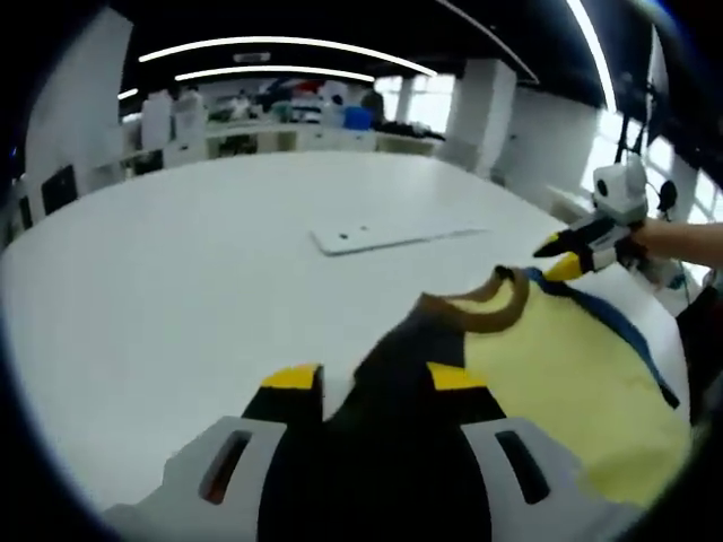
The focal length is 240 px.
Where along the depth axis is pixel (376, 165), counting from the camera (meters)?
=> 0.64 meters.
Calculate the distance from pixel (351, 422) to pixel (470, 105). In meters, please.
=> 4.45 meters.
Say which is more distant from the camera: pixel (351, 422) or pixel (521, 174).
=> Pixel (521, 174).
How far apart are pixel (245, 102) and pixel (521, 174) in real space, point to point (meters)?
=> 5.86 meters.
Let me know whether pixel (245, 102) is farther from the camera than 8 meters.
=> Nope.
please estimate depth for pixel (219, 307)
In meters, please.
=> 0.16 meters.
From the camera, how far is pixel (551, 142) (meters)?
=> 2.90 meters.
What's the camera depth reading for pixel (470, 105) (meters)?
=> 3.13 meters.
